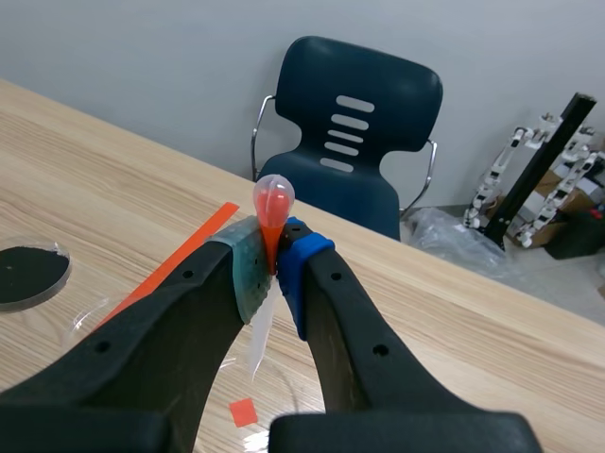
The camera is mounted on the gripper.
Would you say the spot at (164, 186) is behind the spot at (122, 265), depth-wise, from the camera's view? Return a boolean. True
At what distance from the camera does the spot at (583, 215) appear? 1689 mm
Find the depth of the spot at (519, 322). 458 mm
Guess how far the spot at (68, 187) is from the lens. 462 mm
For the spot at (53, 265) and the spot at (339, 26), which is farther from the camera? The spot at (339, 26)
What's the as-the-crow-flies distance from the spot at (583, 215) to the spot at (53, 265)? 2023 mm
